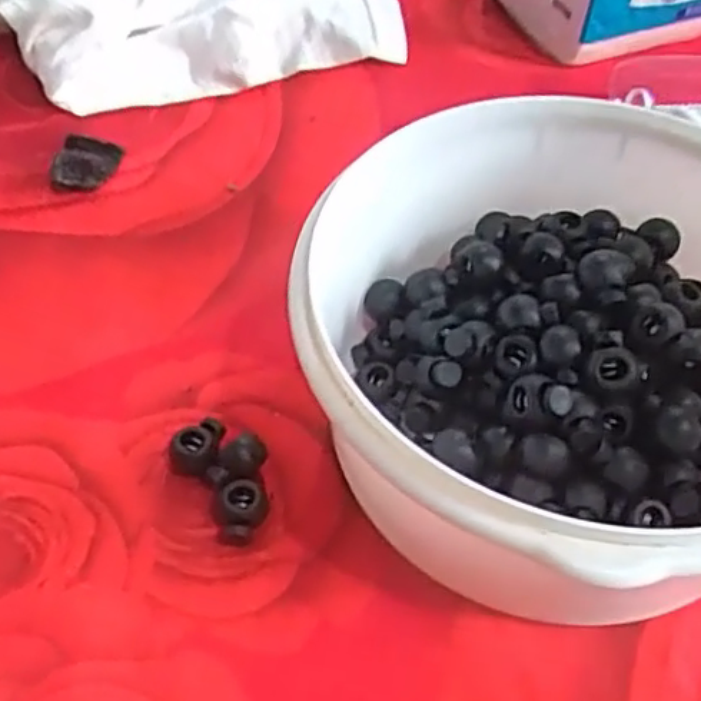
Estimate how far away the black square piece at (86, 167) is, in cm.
35.1
